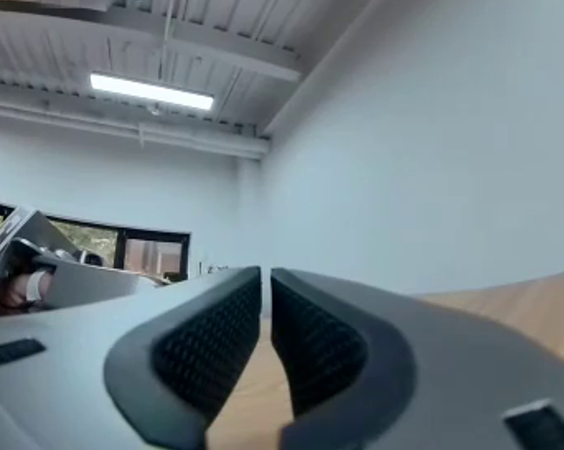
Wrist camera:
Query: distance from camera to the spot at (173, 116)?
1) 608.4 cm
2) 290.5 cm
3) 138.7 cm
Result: 2) 290.5 cm
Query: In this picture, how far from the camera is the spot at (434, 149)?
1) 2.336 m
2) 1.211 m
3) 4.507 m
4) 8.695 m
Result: 2) 1.211 m
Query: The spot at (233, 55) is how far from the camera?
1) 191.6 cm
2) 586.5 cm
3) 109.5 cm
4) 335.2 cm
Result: 1) 191.6 cm
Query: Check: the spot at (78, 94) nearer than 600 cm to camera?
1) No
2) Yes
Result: 2) Yes
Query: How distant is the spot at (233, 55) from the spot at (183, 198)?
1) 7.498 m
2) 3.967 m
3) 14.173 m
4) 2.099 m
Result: 4) 2.099 m
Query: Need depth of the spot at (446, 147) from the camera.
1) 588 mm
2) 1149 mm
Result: 2) 1149 mm
